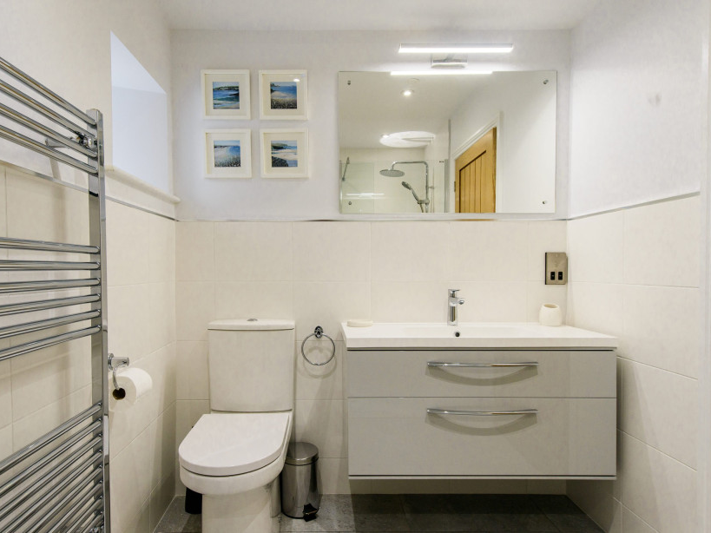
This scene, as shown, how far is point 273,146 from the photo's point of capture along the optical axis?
1961mm

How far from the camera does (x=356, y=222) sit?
197 centimetres

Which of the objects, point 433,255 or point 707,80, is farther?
point 433,255

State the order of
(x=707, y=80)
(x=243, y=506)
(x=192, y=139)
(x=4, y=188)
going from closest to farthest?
(x=4, y=188), (x=707, y=80), (x=243, y=506), (x=192, y=139)

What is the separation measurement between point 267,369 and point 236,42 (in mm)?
1589

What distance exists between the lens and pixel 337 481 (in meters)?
1.97

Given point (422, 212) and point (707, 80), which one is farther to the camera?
point (422, 212)

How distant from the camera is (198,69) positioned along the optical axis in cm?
195

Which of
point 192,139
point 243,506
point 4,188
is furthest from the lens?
point 192,139

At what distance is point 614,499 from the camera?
5.27 feet

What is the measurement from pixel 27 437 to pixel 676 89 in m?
2.16

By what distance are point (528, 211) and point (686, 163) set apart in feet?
2.43

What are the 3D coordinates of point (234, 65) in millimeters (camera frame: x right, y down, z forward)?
(-596, -992, 1951)

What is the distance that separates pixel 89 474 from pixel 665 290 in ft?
6.15

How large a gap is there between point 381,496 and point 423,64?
2.15 metres

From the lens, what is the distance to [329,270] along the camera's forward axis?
1.97 metres

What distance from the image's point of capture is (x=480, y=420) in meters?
1.50

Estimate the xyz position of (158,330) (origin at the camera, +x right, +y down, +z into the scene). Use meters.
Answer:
(-0.88, 0.28, 1.76)

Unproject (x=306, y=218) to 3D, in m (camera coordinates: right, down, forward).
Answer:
(-0.24, -0.24, 1.98)

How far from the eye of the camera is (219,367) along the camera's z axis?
181 centimetres

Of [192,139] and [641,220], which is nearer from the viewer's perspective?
[641,220]

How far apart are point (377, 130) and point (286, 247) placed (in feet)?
2.43

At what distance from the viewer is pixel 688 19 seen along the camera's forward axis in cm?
127
